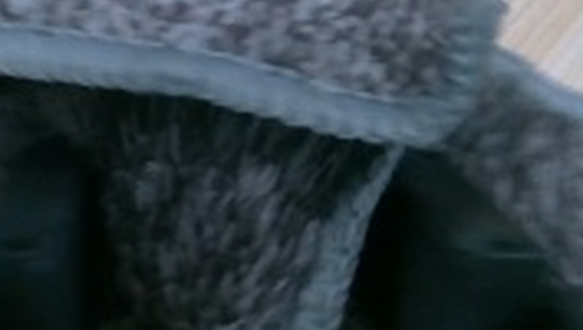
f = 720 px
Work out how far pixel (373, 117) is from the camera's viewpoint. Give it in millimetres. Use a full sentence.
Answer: Pixel (373, 117) appears at a camera distance of 80 mm.
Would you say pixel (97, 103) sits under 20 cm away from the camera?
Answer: yes
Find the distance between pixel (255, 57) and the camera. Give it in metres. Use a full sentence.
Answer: In camera coordinates, pixel (255, 57) has a depth of 0.082 m.
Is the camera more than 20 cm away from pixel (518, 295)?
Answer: no
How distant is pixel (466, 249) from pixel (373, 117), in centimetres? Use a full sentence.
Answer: The distance separating pixel (373, 117) and pixel (466, 249) is roughly 1.7 cm.
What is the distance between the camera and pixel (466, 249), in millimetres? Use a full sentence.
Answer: Pixel (466, 249) is at a depth of 78 mm.
